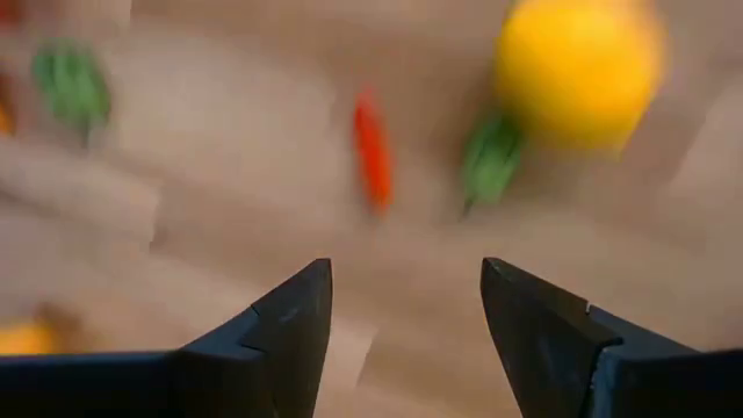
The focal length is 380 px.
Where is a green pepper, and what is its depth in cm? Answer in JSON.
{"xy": [491, 157], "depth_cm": 17.1}
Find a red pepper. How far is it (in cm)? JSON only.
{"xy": [372, 151], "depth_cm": 18.3}
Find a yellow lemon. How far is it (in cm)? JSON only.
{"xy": [577, 71], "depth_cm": 13.1}
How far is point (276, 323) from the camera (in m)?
0.066
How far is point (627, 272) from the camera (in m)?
0.187
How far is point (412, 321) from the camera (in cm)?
21.2
